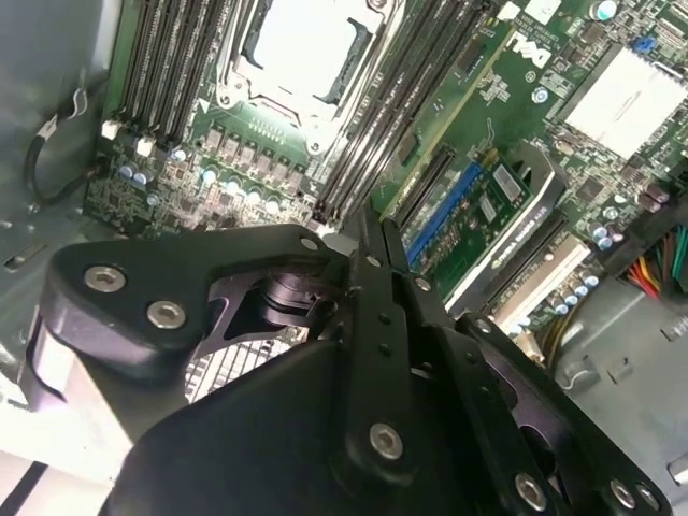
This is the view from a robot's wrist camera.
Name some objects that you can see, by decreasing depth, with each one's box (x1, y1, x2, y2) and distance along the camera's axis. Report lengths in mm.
- black cable: [545, 296, 591, 374], 294 mm
- green computer motherboard: [85, 0, 688, 306], 242 mm
- black cable: [647, 255, 663, 283], 239 mm
- multicolored wire bundle: [627, 227, 688, 299], 235 mm
- black cable: [23, 88, 99, 206], 220 mm
- green expansion card: [414, 159, 532, 298], 207 mm

